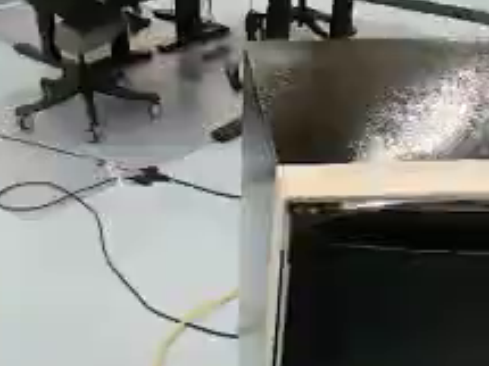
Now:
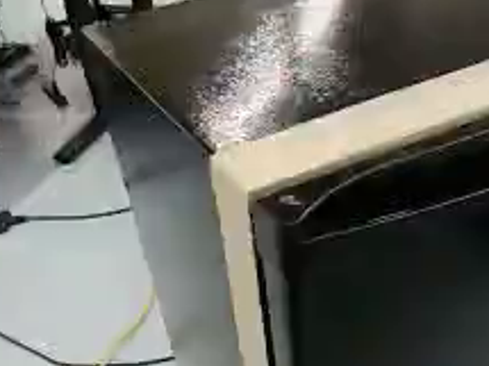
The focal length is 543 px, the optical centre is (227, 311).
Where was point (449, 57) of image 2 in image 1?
out of view
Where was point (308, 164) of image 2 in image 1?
[340, 191]
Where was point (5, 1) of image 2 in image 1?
out of view
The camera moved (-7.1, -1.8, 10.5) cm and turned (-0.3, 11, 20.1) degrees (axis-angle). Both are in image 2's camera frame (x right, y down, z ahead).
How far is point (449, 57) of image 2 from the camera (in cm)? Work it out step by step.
Same point in image 1: out of view, so can't triangulate
Estimated depth ≈ 37.0 cm
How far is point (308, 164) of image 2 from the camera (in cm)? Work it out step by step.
Same point in image 1: (340, 191)
Lens distortion: small
Without the rotation = (340, 191) rotated by (0.3, -11, -20.1) degrees = (189, 177)
Shift in x = 189 − 308 = -119 px
Pixels from centre = 189 − 227 = -38 px
Depth = (focal length × move right − pixels from centre × move ahead) / shift = (543 × (-7.1) − (-38) × 10.5) / (-119) = (-3855.3 − (-399)) / (-119) = -3456.3 / (-119) = 29.0 cm
